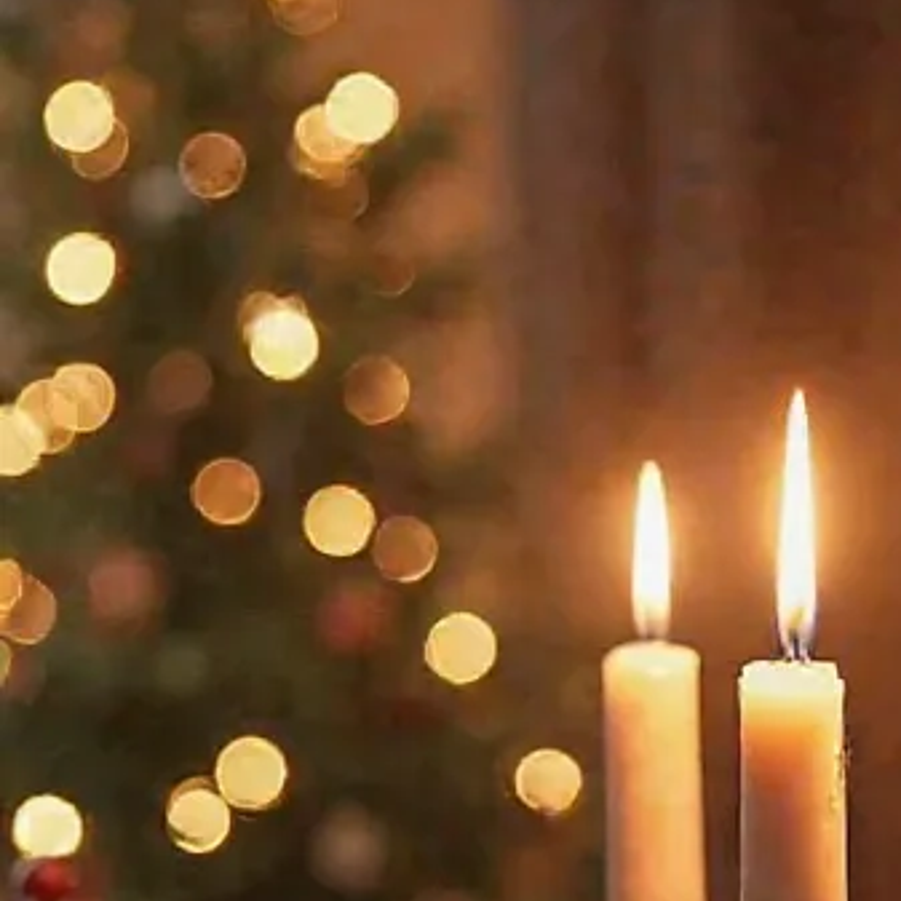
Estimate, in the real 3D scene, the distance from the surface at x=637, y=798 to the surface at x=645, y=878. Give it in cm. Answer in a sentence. distance from the surface at x=637, y=798 to the surface at x=645, y=878 is roughly 2 centimetres
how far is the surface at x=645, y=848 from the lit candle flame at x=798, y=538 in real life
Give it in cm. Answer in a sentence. The actual distance between the lit candle flame at x=798, y=538 and the surface at x=645, y=848 is close to 16 centimetres.
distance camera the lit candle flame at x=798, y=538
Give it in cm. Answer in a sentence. The camera sees the lit candle flame at x=798, y=538 at a depth of 110 centimetres.
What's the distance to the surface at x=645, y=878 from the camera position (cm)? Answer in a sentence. Seen from the camera, the surface at x=645, y=878 lies at a depth of 124 centimetres.
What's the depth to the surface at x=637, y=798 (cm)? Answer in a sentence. Judging by eye, the surface at x=637, y=798 is 124 centimetres from the camera.
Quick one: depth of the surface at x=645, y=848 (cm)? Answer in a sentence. Measured from the camera, the surface at x=645, y=848 is 124 centimetres away.
